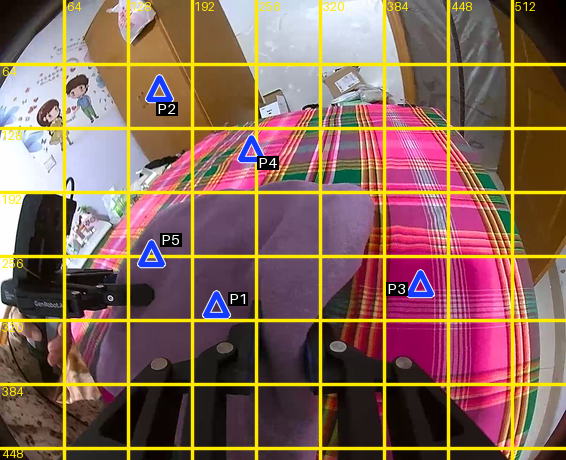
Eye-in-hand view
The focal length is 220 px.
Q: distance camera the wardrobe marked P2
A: Roughly 0.805 m
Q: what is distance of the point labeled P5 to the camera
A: Roughly 0.187 m
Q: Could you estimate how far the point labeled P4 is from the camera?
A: Roughly 0.424 m
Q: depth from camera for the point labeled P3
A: Roughly 0.143 m
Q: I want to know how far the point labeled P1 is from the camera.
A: Roughly 0.144 m
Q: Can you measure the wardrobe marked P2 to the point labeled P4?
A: Roughly 0.977 m
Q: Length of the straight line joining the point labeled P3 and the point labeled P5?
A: Roughly 0.243 m
